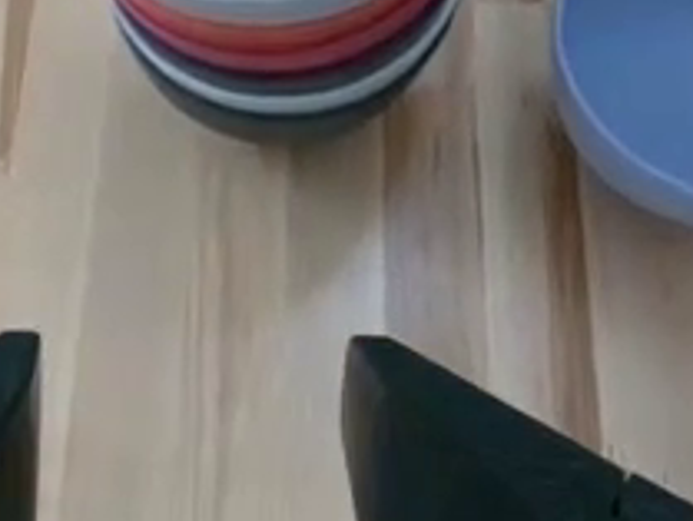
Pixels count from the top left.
Question: Which one's nearer, the spot at (200, 137) or the spot at (336, 97)?
Answer: The spot at (336, 97)

Question: What's the depth of the spot at (668, 223) in this frame, in mm? No need to be exact. Write numbers in words.
Answer: Five hundred twenty-three millimetres

Question: Measure the spot at (203, 396) to the spot at (535, 230), straight line. In mm, please. No need to be exact. Write numbers in words.
Answer: One hundred sixty-nine millimetres

Question: how far apart the spot at (668, 223) and the spot at (336, 97)
In mm, please. No need to be exact. Write numbers in words.
Answer: One hundred eighty-five millimetres

Question: what depth is the spot at (107, 403) at
In mm, please. No need to be exact. Write numbers in words.
Answer: Four hundred sixty-six millimetres

